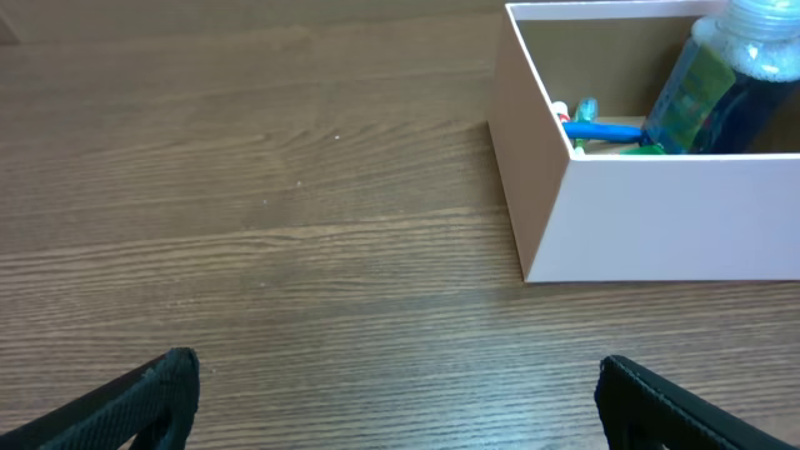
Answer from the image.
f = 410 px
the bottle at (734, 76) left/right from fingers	Right by 21.1 centimetres.
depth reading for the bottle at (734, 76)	25.5 centimetres.
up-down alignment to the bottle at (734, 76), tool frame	Up by 4.5 centimetres.
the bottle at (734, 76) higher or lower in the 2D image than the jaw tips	Higher.
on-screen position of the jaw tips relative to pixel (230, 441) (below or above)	Above.
